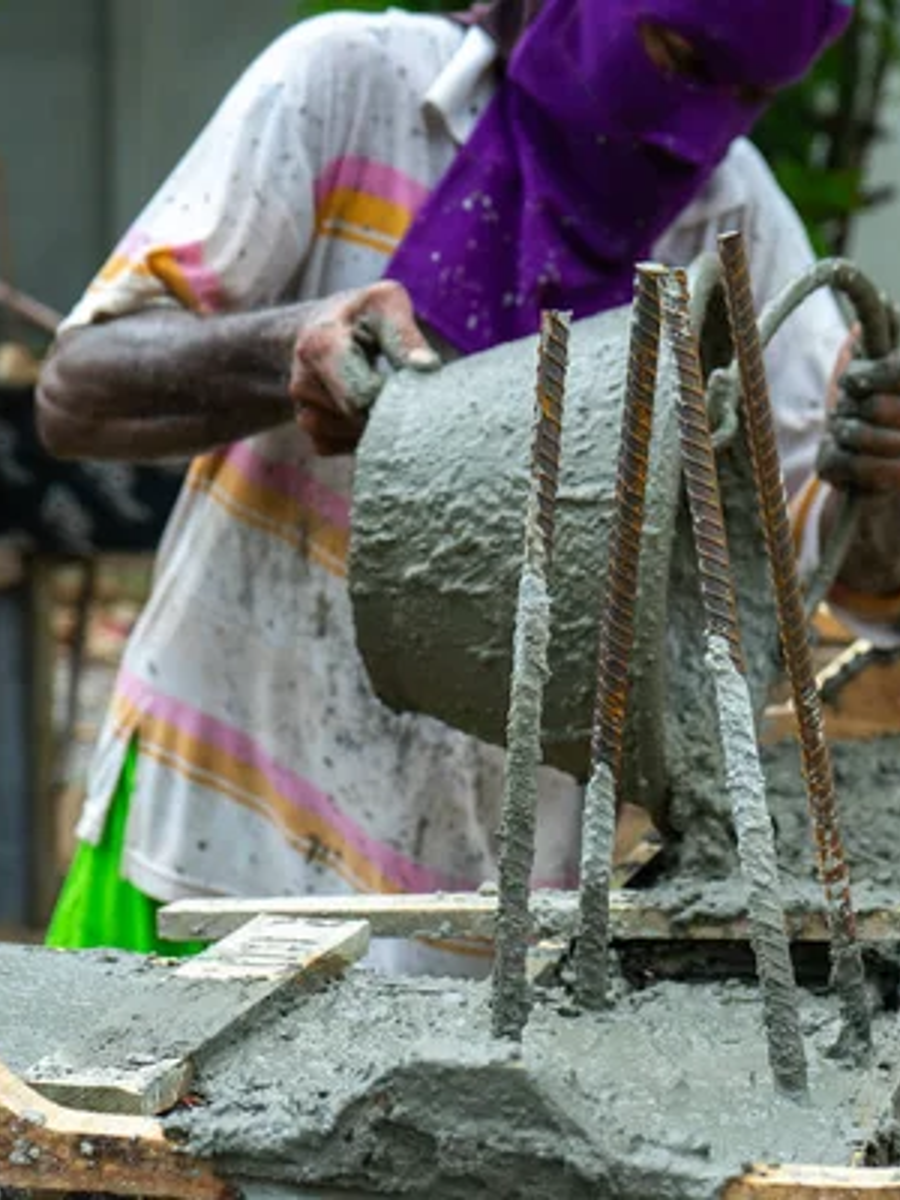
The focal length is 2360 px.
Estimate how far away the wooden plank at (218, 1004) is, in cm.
156.4
